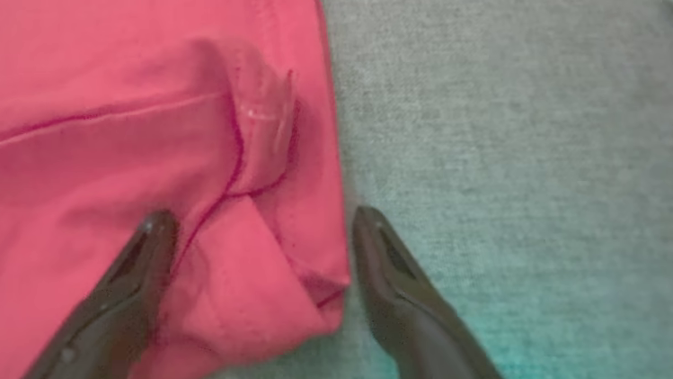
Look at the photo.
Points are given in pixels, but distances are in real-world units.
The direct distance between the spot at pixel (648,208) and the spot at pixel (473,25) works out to 2.5 inches.
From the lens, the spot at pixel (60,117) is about 4.0 inches away.
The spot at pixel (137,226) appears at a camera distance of 3.7 inches.
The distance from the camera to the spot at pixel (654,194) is 4.4 inches.
